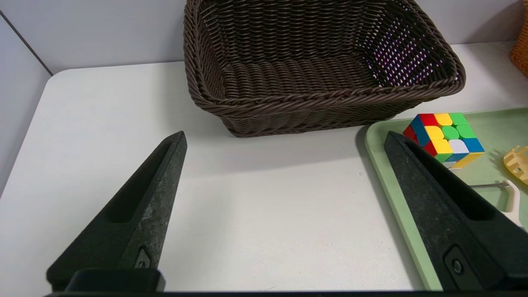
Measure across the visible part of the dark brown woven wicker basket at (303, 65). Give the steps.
Real size ≈ 29.7 cm
Edges: (185, 68), (463, 68)
Apparent size = 463 - 185 = 278 px
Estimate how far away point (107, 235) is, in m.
0.068
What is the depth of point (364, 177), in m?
0.323
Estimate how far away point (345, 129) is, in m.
0.360
